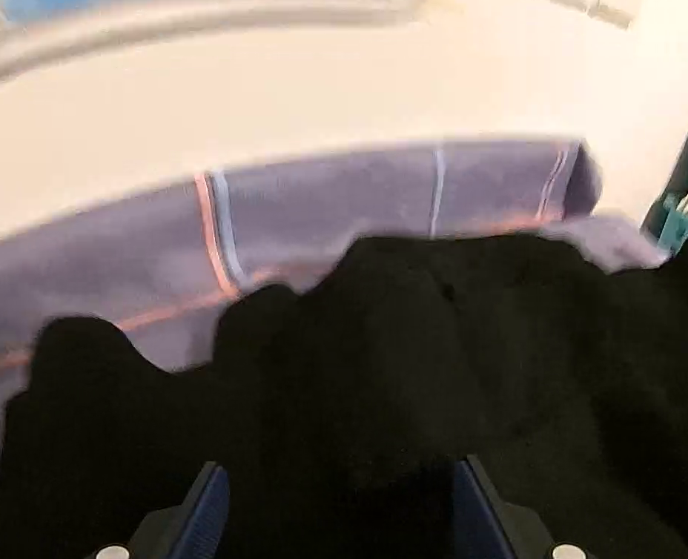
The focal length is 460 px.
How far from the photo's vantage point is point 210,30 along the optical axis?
200mm

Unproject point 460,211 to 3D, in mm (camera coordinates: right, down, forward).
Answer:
(90, -55, 347)

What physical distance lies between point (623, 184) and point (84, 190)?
61.5 cm

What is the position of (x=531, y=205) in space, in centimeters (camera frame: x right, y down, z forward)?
(17.4, -7.4, 39.9)

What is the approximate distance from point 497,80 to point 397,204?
5.12 inches

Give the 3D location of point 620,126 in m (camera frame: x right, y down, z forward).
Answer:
(0.315, -0.190, 0.437)

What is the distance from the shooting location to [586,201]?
424 millimetres

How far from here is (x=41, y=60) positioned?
162mm

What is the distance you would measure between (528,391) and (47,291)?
0.245 m

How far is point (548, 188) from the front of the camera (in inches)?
15.97

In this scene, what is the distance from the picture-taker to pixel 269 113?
0.249m

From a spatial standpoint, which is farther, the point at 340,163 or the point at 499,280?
the point at 340,163

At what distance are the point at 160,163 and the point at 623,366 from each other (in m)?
0.256

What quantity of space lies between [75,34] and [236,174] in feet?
0.406

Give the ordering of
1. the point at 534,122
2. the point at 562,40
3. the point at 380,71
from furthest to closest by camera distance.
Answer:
1. the point at 534,122
2. the point at 562,40
3. the point at 380,71

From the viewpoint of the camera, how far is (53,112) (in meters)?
0.181

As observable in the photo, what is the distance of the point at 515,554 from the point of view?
6.6cm

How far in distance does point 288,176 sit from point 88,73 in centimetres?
13.2

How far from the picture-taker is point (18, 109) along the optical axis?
0.169 m

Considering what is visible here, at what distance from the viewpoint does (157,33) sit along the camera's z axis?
0.613ft

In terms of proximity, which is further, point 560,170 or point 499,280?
point 560,170

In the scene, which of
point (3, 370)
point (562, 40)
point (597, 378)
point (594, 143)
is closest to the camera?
point (597, 378)

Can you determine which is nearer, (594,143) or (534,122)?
(534,122)
